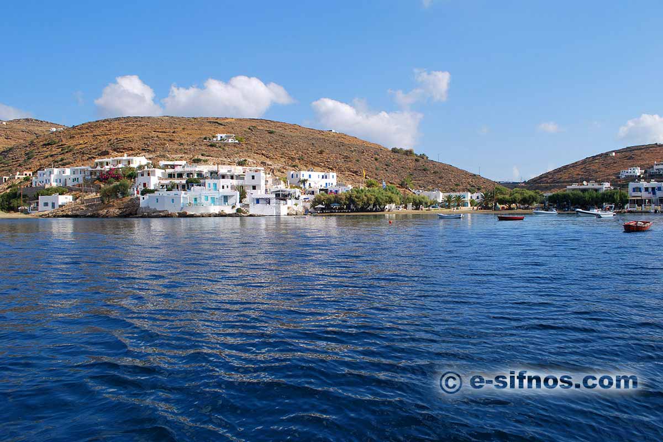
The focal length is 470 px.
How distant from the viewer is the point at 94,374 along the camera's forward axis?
9.95 metres

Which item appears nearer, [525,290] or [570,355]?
[570,355]

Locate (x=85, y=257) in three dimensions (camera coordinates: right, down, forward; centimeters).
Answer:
(-1526, 228, 2898)

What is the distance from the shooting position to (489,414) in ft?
26.6

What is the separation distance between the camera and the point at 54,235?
4647 cm

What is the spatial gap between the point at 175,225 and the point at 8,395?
5652 cm

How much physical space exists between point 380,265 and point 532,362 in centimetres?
1563

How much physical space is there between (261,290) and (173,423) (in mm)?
10773

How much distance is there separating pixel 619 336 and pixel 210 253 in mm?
24376

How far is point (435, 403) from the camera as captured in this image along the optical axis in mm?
8539

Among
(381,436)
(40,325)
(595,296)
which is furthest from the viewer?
(595,296)

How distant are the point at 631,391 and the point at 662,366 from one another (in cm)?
192

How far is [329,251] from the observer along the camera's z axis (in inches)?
1278

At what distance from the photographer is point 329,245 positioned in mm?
36531

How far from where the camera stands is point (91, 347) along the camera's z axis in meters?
11.7

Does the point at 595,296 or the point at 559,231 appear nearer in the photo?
the point at 595,296

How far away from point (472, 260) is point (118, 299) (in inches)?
761

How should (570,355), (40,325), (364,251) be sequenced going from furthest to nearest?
(364,251) > (40,325) > (570,355)

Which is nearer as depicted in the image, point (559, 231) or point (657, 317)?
point (657, 317)

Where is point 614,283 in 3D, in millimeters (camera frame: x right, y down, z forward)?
(12155, 2673, 20109)

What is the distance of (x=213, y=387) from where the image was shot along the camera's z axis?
30.5 ft

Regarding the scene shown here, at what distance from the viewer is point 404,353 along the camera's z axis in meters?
11.0

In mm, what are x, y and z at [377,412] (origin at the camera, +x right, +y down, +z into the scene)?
(811, 3365, 8219)
